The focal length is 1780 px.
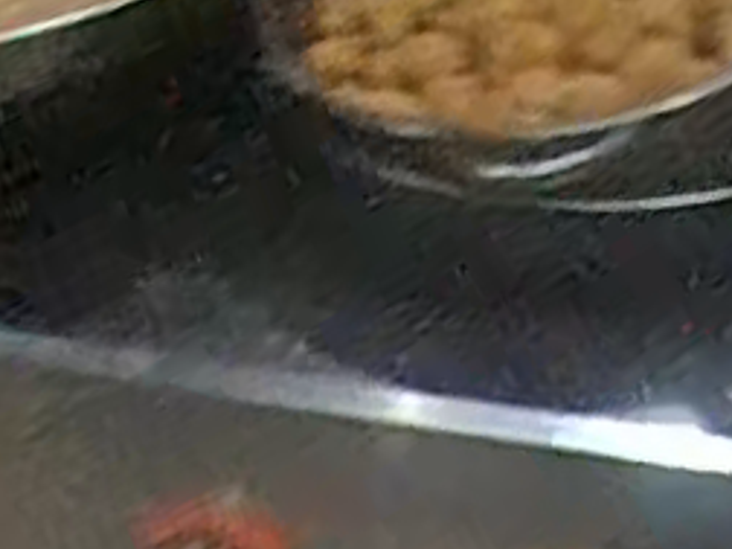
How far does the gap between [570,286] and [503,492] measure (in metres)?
0.109

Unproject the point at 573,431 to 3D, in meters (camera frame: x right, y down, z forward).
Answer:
(0.089, 0.067, 0.762)

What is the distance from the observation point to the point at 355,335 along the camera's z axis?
77.0 centimetres

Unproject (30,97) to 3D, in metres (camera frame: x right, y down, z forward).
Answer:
(-0.148, -0.079, 0.792)

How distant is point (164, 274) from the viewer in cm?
78.3

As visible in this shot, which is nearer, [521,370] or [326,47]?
[521,370]

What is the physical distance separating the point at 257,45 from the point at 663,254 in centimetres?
19.8

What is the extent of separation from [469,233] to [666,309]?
0.294 feet

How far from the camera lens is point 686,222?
73.4 centimetres

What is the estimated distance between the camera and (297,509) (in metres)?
0.860

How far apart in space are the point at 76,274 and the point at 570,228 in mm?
220

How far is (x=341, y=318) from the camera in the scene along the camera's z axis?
0.771 m

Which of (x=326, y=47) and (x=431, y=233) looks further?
(x=326, y=47)

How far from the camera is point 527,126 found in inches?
28.76

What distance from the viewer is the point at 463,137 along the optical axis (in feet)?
2.403

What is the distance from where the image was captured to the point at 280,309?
77.3 cm

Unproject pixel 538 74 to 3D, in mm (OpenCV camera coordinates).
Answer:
(73, -85, 749)

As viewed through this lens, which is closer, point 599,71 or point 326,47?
point 599,71

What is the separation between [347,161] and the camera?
76.3 cm

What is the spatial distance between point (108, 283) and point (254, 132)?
93mm

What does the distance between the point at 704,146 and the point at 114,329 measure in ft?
0.902
